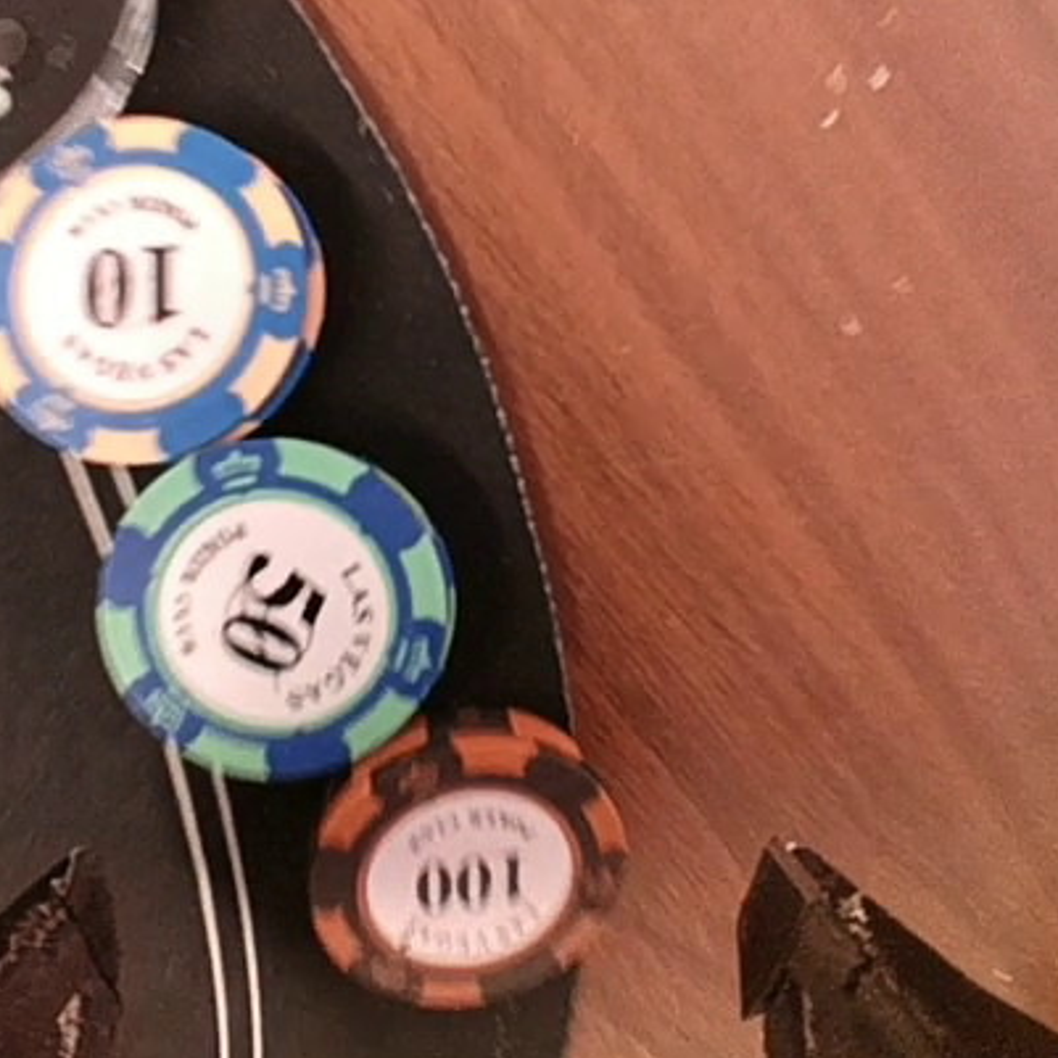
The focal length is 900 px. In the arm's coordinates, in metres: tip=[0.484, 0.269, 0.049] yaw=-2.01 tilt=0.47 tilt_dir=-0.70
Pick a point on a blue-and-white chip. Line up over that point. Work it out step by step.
Blue-and-white chip: at (143, 280)
Going straight down, the gripper lands at: (430, 886)
Gap right in the picture ≈ -0.031 m
Gap up in the picture ≈ 0.073 m
Picture right, in the arm's axes = (cos(yaw), sin(yaw)) = (cos(-2.01), sin(-2.01)) = (-0.425, -0.905)
Picture up, in the arm's axes = (-sin(yaw), cos(yaw)) = (0.905, -0.425)
Move = gap right × picture right + gap up × picture up = -0.031 × (-0.425, -0.905) + 0.073 × (0.905, -0.425) = (0.079, -0.003) m
New position = tip + move = (0.484, 0.269) + (0.079, -0.003) = (0.563, 0.266) m
Distance to move = √(0.079² + (-0.003)²) = 0.079 m
Lined up before the move (within 0.02 m)? 0.079 ≥ 0.02, so no
